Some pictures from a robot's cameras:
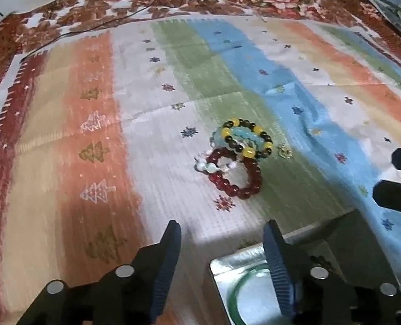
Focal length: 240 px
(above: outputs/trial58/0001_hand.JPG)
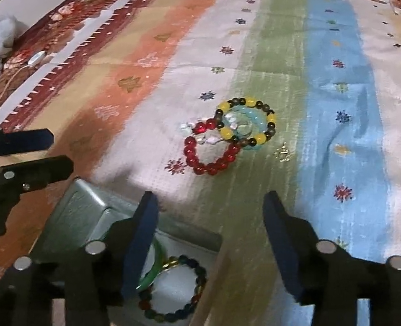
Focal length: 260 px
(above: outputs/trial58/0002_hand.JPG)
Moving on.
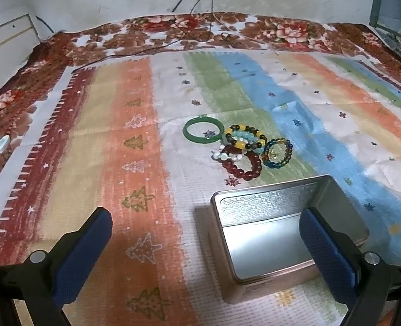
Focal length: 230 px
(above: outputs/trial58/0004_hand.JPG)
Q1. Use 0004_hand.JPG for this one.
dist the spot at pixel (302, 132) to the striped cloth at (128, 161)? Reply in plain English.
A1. The straight-line distance between the spot at pixel (302, 132) and the striped cloth at (128, 161) is 31.9 cm.

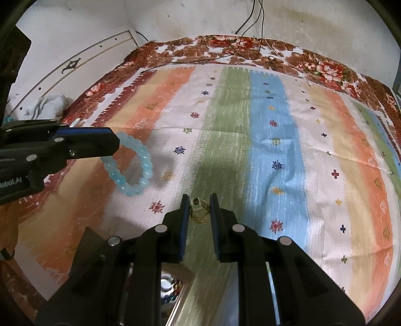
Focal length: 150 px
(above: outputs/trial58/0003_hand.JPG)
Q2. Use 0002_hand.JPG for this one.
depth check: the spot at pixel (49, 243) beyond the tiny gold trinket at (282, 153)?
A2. no

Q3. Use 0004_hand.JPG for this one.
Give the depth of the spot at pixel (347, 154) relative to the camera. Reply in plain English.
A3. Looking through the camera, the spot at pixel (347, 154) is about 35.5 cm away.

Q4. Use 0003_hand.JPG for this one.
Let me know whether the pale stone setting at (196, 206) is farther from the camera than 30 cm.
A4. no

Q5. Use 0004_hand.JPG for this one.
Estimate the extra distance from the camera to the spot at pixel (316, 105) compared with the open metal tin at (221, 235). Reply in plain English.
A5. The depth of the spot at pixel (316, 105) exceeds that of the open metal tin at (221, 235) by 30.5 cm.

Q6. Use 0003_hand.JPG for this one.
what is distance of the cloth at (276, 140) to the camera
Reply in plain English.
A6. The distance between the camera and the cloth at (276, 140) comes out to 28.7 cm.

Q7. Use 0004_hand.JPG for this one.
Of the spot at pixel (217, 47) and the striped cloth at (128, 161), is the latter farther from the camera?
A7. no

